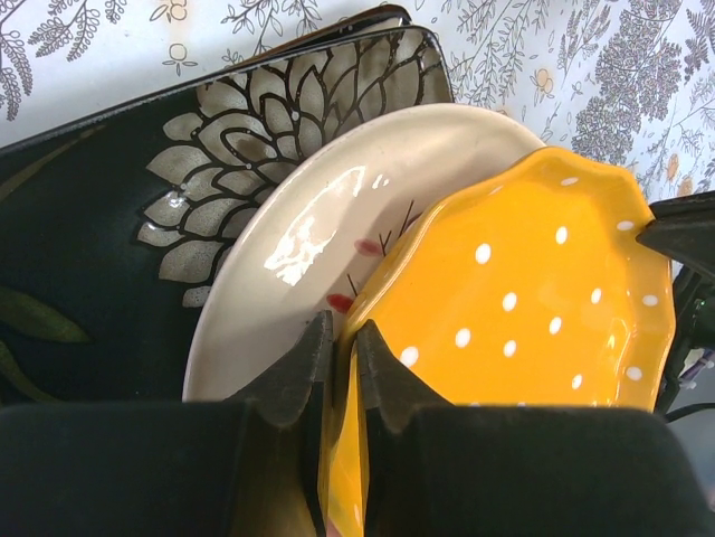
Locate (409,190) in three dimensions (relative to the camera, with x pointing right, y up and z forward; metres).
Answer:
(0.022, 0.029, 0.158)

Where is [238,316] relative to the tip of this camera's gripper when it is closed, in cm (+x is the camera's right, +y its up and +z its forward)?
(-3.2, 0.5, -1.8)

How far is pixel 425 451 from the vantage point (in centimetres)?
3.8

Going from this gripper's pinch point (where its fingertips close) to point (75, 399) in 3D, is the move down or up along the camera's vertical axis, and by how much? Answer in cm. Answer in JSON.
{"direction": "down", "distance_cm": 2.2}

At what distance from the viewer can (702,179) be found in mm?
397

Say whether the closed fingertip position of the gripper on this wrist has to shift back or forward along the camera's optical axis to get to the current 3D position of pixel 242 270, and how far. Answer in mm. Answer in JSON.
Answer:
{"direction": "back", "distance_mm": 21}

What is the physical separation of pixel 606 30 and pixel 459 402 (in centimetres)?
25.4

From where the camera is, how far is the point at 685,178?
378 mm

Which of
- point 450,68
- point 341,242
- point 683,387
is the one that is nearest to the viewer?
point 341,242

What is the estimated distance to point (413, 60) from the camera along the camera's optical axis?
0.529 feet

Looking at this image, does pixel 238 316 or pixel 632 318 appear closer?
pixel 238 316

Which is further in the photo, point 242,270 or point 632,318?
point 632,318

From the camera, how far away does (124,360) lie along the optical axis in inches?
5.66

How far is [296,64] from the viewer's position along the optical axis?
0.14 meters

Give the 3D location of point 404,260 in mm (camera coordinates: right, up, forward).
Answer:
(17, 4, 136)

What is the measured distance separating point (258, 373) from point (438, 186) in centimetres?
9.3

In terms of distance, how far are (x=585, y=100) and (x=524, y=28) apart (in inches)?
2.94

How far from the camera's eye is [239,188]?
15.2 centimetres

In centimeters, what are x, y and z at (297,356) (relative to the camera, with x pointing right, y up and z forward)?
(-1.2, -2.0, 10.4)

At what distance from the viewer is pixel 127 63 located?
5.64 inches

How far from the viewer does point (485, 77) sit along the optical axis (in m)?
0.23

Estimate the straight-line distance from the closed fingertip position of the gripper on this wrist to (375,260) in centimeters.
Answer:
2.6

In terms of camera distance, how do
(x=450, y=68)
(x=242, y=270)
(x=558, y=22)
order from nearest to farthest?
(x=242, y=270)
(x=450, y=68)
(x=558, y=22)

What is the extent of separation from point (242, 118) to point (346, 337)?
0.08 meters

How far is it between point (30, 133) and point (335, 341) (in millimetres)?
114

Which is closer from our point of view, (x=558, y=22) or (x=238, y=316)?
(x=238, y=316)

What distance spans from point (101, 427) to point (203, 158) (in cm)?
12.2
